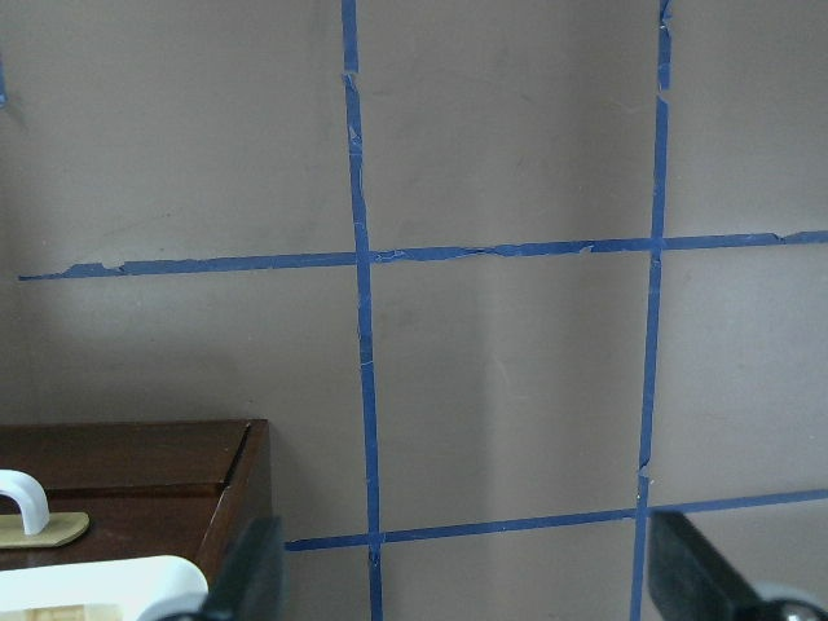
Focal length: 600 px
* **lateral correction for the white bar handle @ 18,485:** left
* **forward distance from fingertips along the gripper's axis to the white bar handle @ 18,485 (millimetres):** 146
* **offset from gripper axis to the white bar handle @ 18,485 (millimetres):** left by 219, then down by 46
